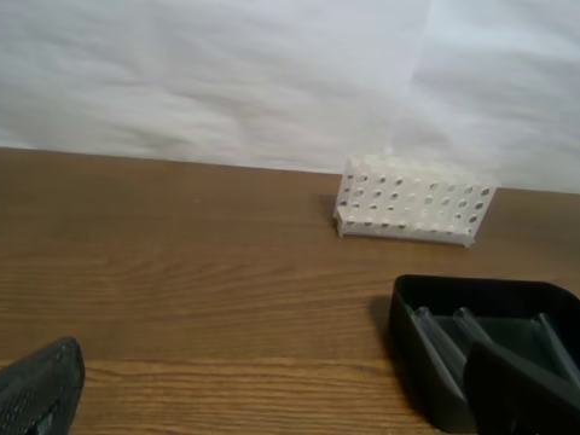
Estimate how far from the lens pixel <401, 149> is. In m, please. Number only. 0.658
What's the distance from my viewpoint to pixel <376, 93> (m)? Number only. 0.603
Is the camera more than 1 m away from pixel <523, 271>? No
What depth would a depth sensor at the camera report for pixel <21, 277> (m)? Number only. 0.341
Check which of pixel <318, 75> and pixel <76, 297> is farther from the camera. pixel <318, 75>
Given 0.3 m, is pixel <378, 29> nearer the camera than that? No
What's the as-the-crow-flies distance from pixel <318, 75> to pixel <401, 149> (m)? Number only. 0.191
